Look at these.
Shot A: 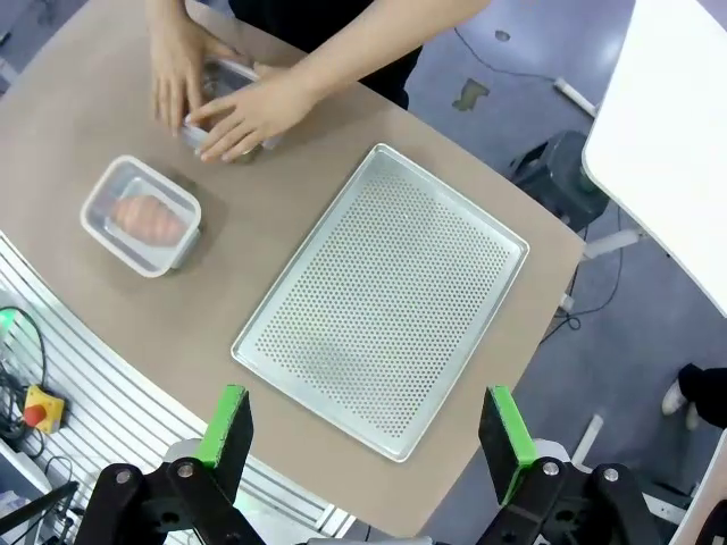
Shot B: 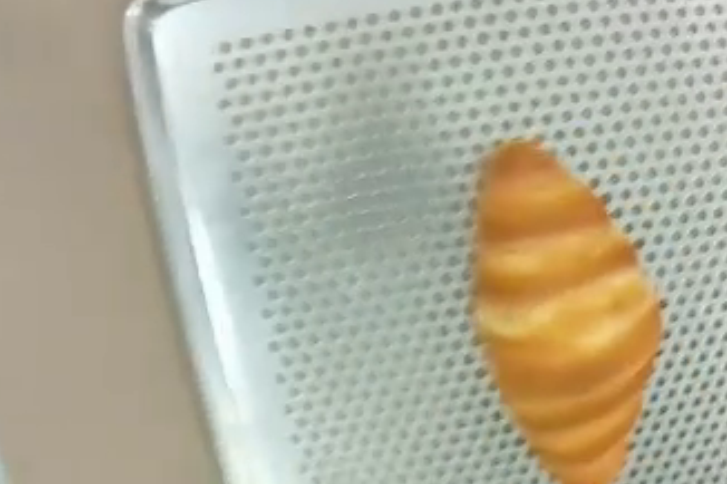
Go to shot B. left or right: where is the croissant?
right
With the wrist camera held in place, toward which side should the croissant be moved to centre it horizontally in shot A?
right
